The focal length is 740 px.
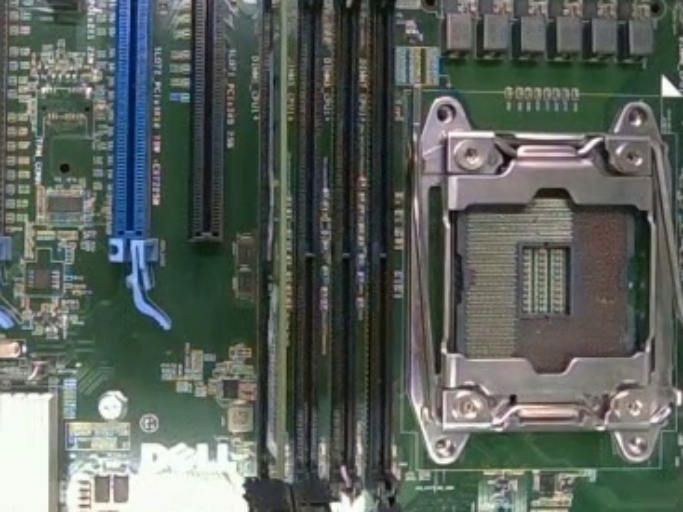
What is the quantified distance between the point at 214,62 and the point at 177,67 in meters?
0.011

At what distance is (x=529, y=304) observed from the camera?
0.215 meters

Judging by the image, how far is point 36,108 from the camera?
0.196m

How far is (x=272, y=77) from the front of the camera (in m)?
0.204

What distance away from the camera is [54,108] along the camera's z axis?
19.6cm

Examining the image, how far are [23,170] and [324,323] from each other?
0.095 m

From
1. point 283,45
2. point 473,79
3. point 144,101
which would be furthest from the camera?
point 473,79

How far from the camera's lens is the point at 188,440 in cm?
20.3

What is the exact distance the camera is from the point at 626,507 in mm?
223

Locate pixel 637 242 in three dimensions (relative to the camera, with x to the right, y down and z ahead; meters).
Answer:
(0.084, -0.004, 0.221)

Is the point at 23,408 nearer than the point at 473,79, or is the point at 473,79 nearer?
the point at 23,408

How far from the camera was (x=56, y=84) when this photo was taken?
19.6cm

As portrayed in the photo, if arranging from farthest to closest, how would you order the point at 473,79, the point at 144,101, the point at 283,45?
the point at 473,79 → the point at 144,101 → the point at 283,45

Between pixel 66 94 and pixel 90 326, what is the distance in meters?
0.066

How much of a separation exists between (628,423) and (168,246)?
0.455ft

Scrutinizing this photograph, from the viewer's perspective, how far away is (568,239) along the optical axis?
217 mm

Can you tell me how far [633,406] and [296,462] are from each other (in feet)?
0.316

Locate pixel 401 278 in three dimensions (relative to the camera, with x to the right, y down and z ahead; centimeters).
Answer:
(1.6, 0.6, 21.1)

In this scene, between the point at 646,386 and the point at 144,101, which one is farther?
the point at 646,386

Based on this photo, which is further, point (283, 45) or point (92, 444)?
point (92, 444)

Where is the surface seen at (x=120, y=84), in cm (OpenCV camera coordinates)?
(-6.1, -4.7, 19.4)

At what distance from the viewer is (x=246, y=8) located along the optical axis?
8.05 inches

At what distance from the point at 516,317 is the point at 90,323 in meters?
0.120
